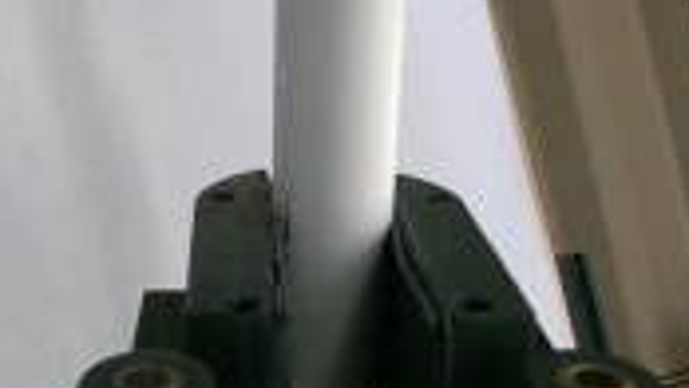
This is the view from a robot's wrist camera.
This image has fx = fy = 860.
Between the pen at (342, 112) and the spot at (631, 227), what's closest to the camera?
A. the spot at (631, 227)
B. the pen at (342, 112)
B
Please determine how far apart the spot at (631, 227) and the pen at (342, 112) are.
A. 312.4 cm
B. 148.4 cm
B
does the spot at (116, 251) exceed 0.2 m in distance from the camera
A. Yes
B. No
B
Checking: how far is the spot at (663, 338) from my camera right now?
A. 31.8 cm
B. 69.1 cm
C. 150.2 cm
C
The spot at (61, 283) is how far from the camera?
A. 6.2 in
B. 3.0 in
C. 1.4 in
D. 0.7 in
A
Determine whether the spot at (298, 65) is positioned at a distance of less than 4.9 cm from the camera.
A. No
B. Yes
A
